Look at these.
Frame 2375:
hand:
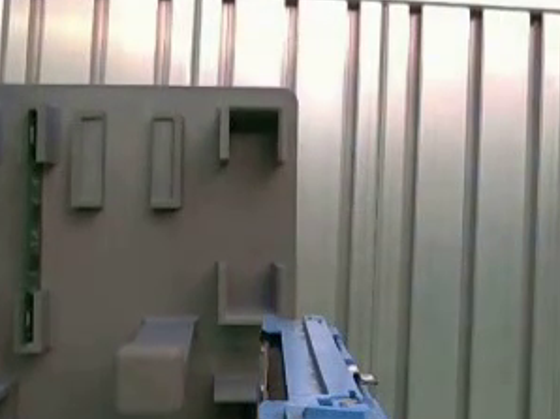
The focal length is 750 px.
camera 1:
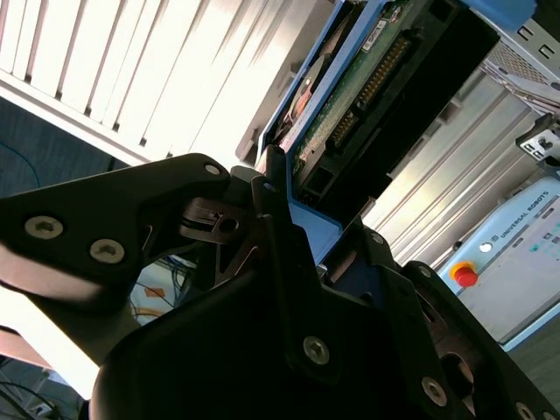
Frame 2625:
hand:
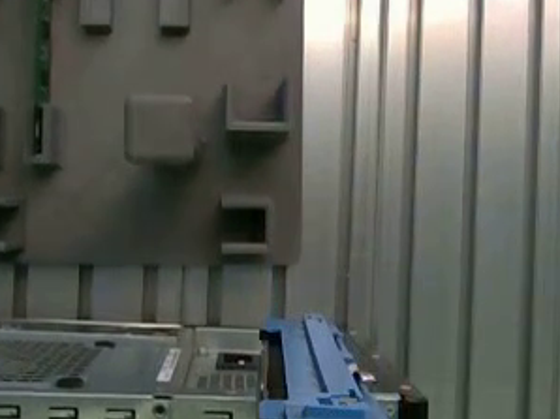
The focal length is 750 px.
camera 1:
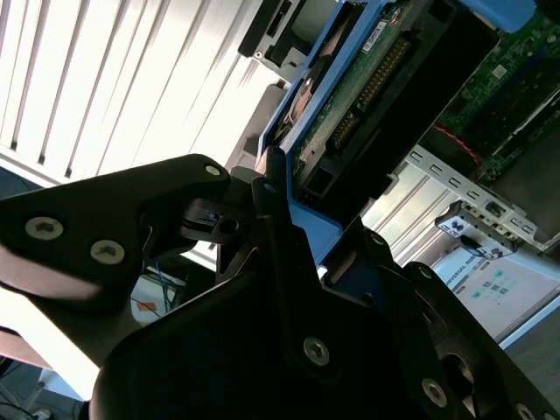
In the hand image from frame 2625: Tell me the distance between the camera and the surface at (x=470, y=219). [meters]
0.475
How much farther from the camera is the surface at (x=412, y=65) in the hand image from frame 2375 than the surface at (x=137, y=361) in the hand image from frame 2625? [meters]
0.125
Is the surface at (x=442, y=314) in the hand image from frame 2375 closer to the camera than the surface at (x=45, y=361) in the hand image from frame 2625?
nope
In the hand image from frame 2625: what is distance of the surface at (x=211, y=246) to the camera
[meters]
0.455
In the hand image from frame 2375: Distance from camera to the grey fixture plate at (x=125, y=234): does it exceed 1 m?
nope
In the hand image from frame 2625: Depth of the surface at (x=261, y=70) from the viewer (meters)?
0.457
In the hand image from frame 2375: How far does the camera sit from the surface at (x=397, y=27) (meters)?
0.472
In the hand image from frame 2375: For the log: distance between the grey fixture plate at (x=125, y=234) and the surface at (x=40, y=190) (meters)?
0.056
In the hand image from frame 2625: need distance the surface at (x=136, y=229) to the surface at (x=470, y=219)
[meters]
0.210
